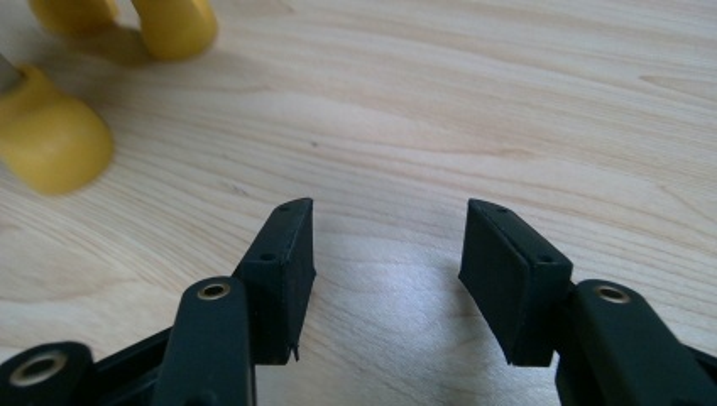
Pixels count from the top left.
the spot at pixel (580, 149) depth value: 13.9 cm
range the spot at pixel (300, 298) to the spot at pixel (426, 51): 14.1 cm
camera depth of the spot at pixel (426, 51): 17.6 cm
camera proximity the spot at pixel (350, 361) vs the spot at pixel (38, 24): The spot at pixel (350, 361)
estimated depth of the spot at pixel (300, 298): 8.1 cm
